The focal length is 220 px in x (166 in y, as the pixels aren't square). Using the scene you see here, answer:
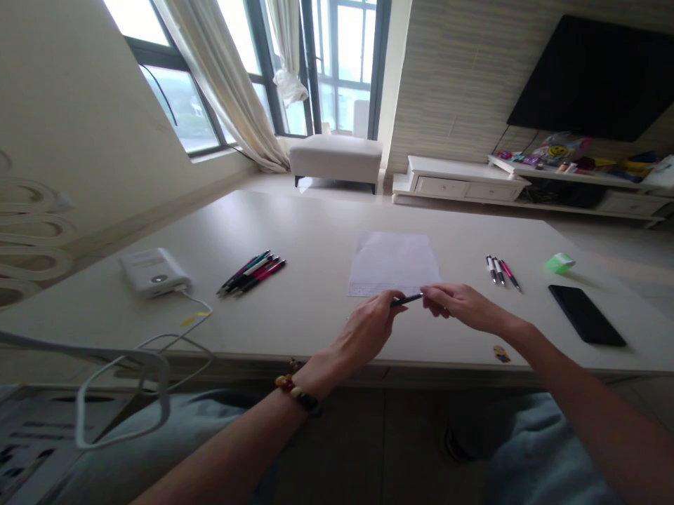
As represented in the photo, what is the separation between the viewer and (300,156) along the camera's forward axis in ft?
5.49

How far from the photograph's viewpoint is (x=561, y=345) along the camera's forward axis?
12.66 inches

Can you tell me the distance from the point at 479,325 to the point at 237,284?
0.43 meters

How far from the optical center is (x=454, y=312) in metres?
0.25

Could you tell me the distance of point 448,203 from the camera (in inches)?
69.69

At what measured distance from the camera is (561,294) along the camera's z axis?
397 mm

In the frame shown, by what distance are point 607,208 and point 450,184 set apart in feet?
5.00

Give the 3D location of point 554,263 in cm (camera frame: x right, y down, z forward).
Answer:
(55.8, 4.0, 45.7)

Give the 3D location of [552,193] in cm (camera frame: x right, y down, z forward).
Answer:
(177.5, -66.0, 145.7)

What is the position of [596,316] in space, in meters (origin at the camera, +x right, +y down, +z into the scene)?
(0.527, 0.178, 0.343)

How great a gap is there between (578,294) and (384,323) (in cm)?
48.8

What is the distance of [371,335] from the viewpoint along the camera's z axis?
10.79 inches

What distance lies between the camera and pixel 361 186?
199.1 cm

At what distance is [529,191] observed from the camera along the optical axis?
1470 mm

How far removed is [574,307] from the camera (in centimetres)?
36.6

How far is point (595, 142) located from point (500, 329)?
8.133 feet
